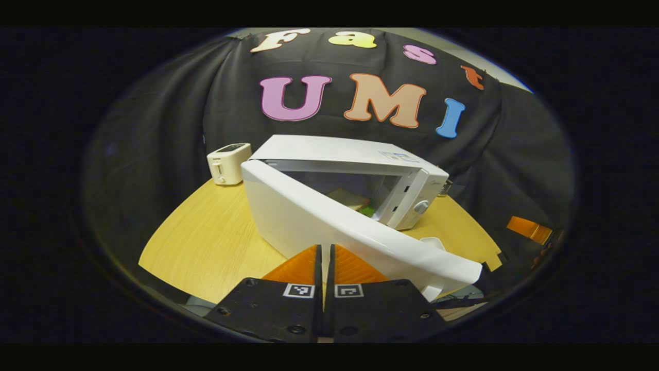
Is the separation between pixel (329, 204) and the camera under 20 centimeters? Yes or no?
yes

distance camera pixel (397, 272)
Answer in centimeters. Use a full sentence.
From the viewpoint of this photo, pixel (397, 272) is 12.1 centimeters away.

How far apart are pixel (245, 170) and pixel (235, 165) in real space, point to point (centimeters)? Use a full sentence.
Measured point to point, pixel (245, 170) and pixel (235, 165) are 38.9 centimeters apart.

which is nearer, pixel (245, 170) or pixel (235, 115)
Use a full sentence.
Checking pixel (245, 170) against pixel (235, 115), the one with less depth is pixel (245, 170).

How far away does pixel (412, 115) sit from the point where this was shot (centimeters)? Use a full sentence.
Looking through the camera, pixel (412, 115) is about 58.8 centimeters away.

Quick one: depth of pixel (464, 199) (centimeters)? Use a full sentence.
In camera coordinates, pixel (464, 199) has a depth of 75.4 centimeters.

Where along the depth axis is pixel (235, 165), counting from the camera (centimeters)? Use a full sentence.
Along the camera's viewing axis, pixel (235, 165) is 52.4 centimeters out.

